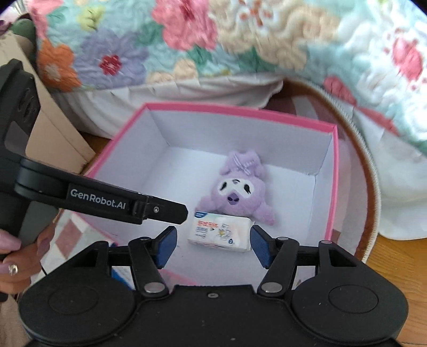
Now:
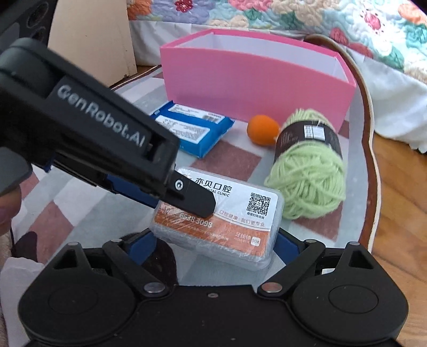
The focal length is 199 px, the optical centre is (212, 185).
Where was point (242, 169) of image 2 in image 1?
hidden
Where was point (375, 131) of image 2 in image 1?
[379, 232]
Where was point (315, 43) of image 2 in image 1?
[301, 90]
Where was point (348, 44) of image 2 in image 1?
[357, 106]
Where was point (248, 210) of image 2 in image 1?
out of view
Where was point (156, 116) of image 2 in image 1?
hidden
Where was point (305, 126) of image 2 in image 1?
out of view
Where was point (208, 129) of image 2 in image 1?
hidden
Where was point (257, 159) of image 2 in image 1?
hidden
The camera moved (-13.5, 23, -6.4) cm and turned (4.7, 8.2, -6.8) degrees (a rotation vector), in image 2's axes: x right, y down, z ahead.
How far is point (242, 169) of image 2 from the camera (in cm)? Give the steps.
In image 1: hidden, so can't triangulate
Estimated depth ≈ 23.5 cm
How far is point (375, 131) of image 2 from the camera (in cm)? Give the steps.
In image 1: (379, 232)
Lens distortion: too large to triangulate
Estimated depth ≈ 30.3 cm
